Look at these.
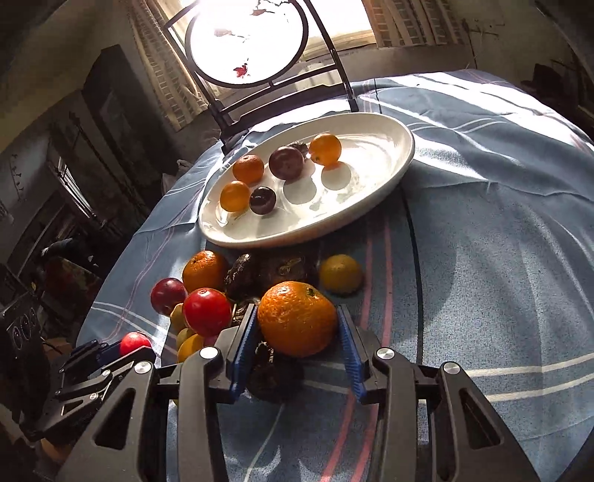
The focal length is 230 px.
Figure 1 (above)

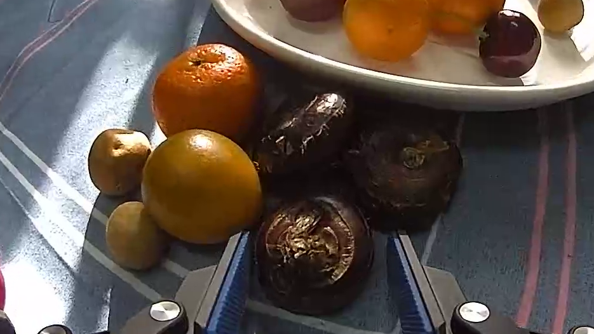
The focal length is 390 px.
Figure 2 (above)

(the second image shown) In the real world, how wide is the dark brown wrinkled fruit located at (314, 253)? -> About 3.6 cm.
